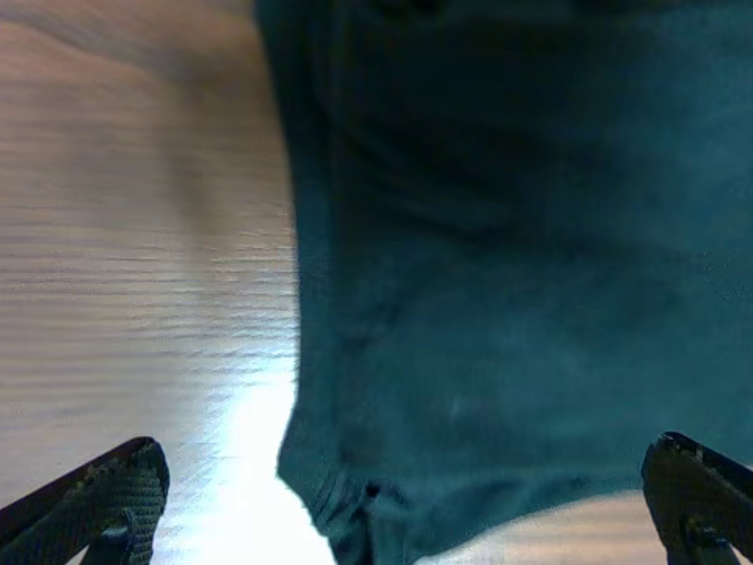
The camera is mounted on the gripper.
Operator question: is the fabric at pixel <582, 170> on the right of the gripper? yes
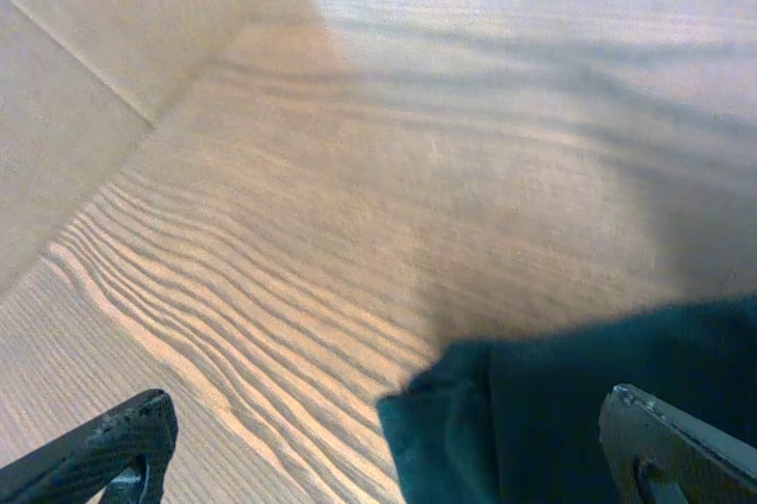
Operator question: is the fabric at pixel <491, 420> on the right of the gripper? yes
